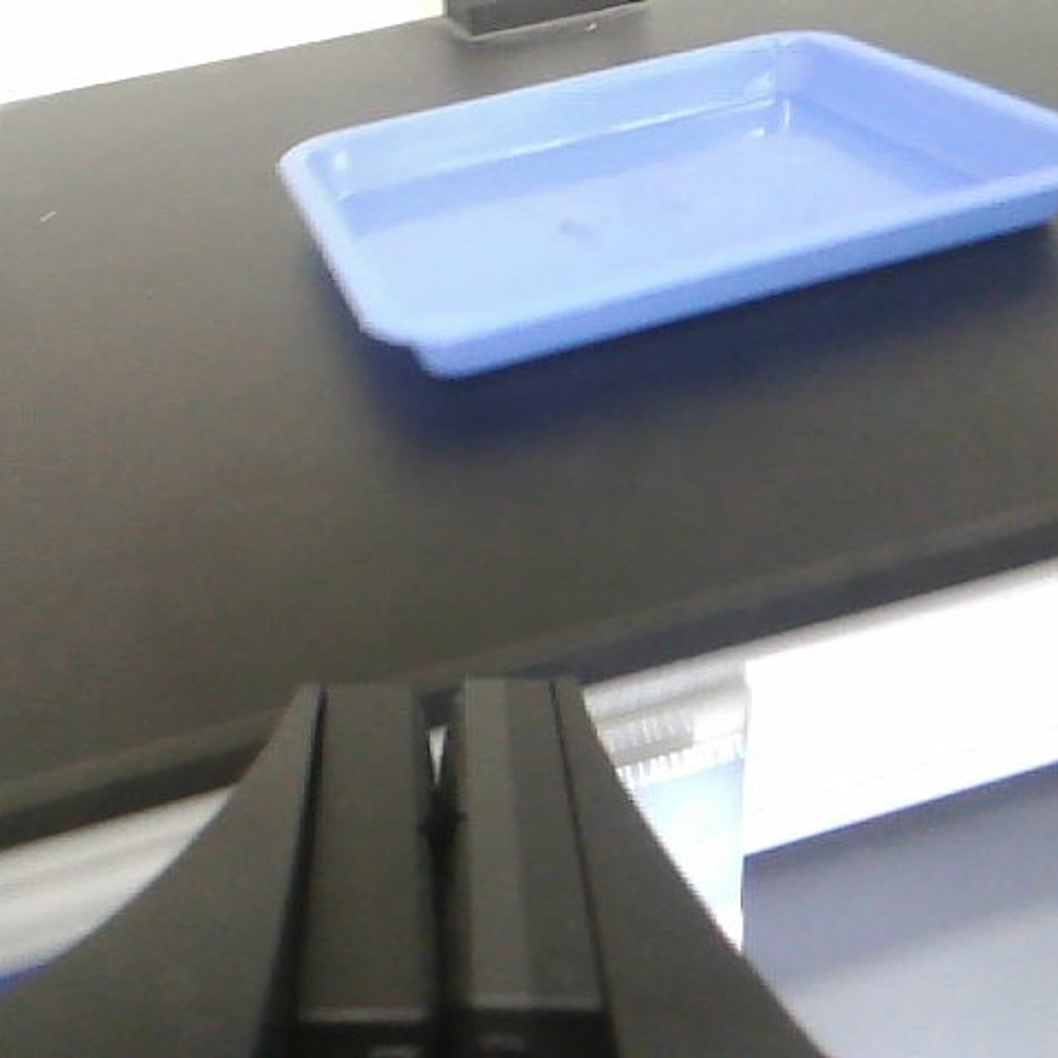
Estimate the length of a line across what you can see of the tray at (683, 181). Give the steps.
Actual size ≈ 32.4 cm
Endpoints: (331, 270), (1015, 99)
Size in the image = √((1015 - 331)² + (270 - 99)²) = 705 px
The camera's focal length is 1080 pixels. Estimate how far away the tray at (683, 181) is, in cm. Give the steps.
Distance = focal length · actual size / size in the image = 1080 · 32.4 / 705 = 49.6 cm
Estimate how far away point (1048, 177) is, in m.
0.44
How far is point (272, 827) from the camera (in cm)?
8.8
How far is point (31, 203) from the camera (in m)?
0.66
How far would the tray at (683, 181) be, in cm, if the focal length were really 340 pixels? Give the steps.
Distance = focal length · actual size / size in the image = 340 · 32.4 / 705 = 15.6 cm
